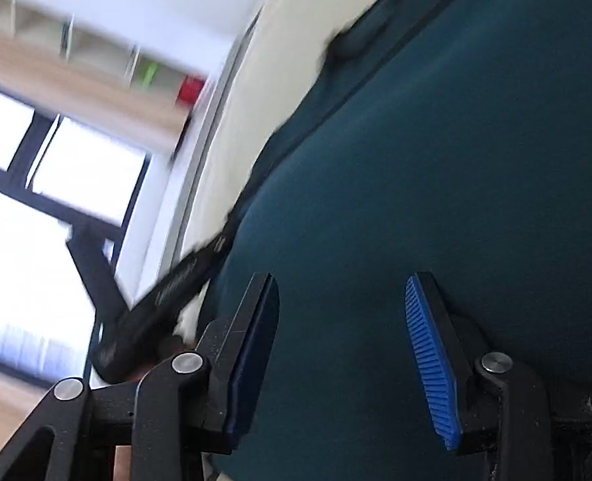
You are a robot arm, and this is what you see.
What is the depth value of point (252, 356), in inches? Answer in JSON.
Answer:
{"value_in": 3.6}
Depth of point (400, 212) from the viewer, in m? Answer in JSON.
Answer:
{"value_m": 0.151}
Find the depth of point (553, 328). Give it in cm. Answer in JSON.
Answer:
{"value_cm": 8.8}
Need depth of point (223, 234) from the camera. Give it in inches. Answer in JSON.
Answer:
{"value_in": 13.2}
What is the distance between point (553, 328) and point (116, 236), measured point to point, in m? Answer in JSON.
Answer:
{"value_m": 2.692}
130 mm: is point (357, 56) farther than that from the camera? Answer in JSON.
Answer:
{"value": true}
